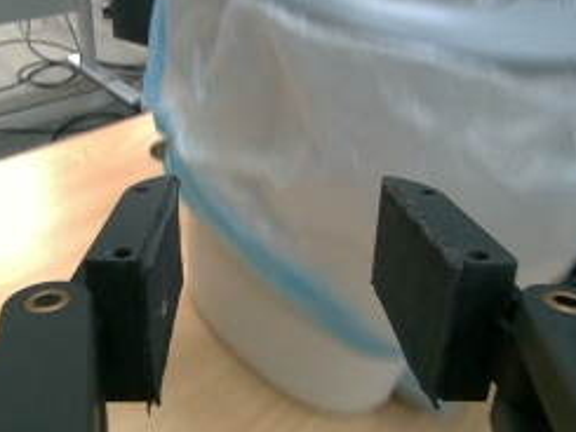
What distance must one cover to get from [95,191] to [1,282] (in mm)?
132

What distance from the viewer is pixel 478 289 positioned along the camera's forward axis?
0.266ft

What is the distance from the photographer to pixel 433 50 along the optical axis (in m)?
0.170

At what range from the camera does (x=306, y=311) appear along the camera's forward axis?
0.265 m

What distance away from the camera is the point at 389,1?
17.8 cm

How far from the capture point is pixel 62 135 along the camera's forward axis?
1.651 metres

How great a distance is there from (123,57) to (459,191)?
2234mm

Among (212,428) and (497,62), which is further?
(212,428)

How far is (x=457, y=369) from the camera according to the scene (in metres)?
0.086

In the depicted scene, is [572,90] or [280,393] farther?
[280,393]

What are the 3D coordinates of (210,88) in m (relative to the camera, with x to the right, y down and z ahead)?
(-0.035, -0.057, 0.227)

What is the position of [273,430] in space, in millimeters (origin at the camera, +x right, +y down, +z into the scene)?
(-9, 133, 314)

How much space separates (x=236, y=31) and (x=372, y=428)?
25.4 cm

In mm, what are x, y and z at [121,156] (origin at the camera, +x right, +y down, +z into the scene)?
(-176, -63, 525)

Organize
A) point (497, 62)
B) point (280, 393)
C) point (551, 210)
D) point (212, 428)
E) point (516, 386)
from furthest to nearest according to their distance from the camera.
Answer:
point (280, 393) > point (212, 428) > point (551, 210) > point (497, 62) > point (516, 386)

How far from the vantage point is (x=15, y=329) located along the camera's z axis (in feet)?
0.214

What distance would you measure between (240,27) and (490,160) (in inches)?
4.16

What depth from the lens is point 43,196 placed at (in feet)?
1.492

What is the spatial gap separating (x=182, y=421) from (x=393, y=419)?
0.447 ft

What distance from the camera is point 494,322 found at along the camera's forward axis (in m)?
0.083

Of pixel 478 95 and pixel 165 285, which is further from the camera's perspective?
pixel 478 95

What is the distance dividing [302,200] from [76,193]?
0.321 meters

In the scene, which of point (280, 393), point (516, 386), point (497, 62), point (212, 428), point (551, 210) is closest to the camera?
point (516, 386)
